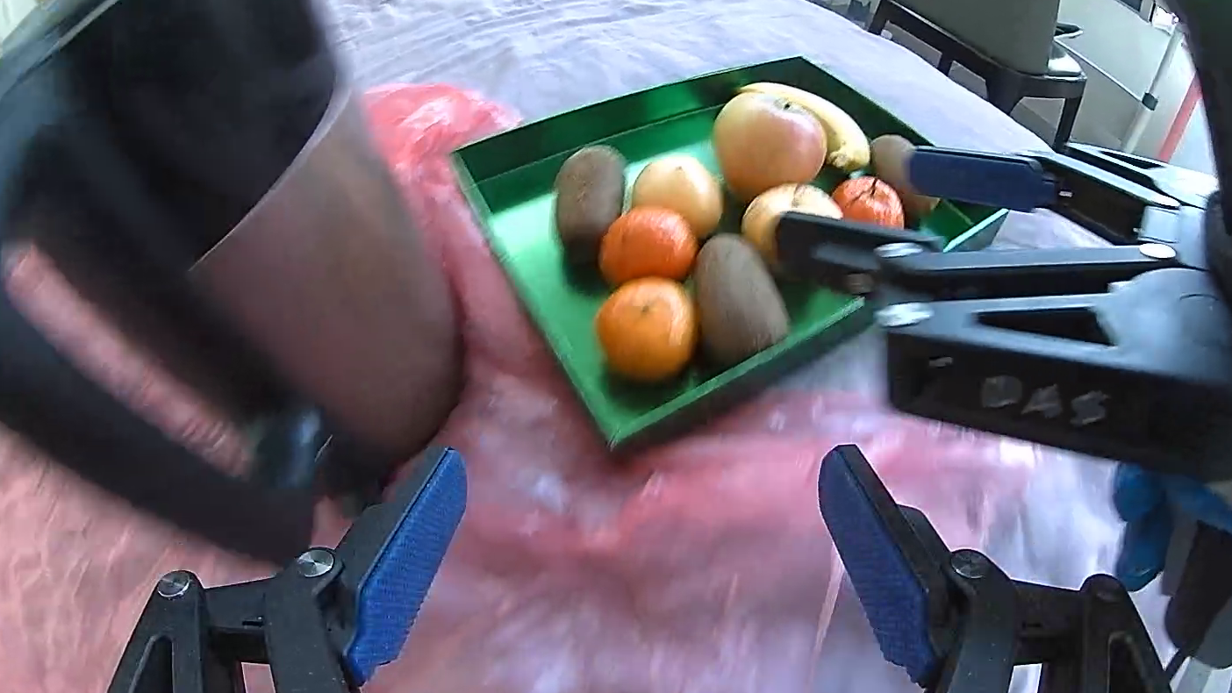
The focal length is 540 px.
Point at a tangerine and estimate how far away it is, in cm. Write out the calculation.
Position in the image: (646, 324)
Edge pixels: (646, 277), (646, 382)
Size in pixels = 382 − 277 = 105 px
True size ≈ 4.6 cm
Depth = focal length × true size / size in pixels = 540 × 4.6 / 105 = 23.7 cm
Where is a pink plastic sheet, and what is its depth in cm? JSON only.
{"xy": [636, 665], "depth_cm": 15.5}
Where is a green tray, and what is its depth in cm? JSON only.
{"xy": [510, 169], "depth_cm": 34.0}
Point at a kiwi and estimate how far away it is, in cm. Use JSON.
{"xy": [744, 316], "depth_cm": 23.2}
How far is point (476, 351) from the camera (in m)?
0.246
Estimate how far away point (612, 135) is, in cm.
36.5
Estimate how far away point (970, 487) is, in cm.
18.4
